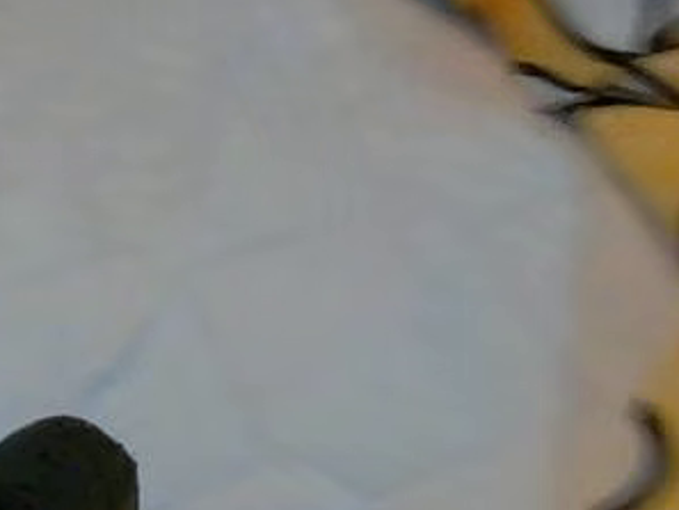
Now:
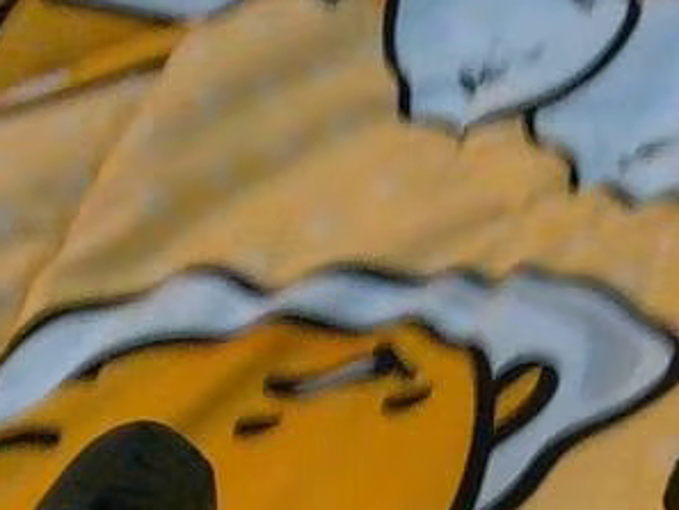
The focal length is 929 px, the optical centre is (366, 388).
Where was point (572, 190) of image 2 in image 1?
out of view
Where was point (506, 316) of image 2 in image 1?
out of view
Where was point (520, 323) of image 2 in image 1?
out of view
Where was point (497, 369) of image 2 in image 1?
out of view
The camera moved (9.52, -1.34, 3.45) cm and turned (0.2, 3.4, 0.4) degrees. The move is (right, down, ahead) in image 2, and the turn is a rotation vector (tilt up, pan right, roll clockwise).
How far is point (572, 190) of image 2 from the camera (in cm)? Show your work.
Same point in image 1: out of view, so can't triangulate
Estimated depth ~ 30.4 cm
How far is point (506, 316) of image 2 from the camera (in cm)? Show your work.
Same point in image 1: out of view, so can't triangulate
Estimated depth ~ 26.0 cm
